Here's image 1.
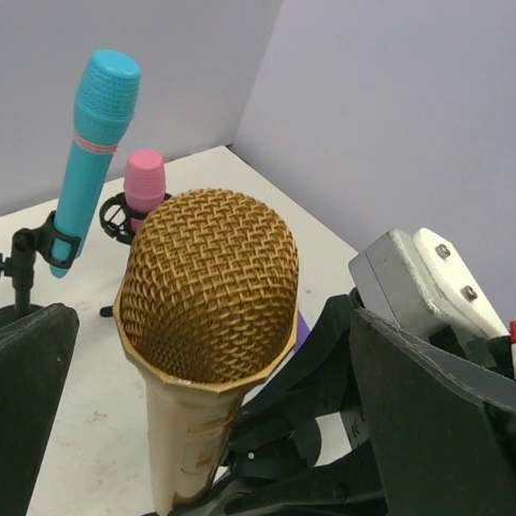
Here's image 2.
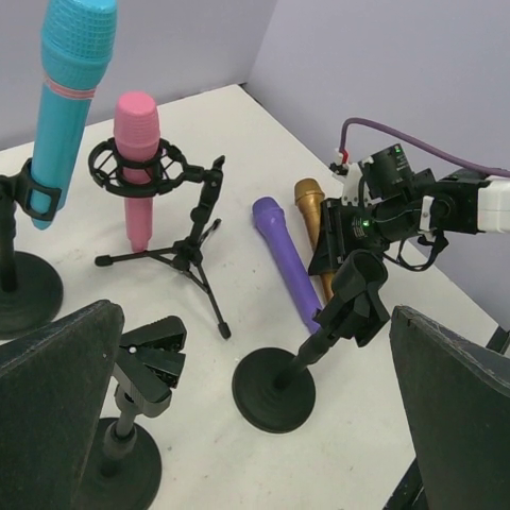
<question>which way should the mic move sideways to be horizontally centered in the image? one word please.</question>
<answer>right</answer>
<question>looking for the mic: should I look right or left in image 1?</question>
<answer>left</answer>
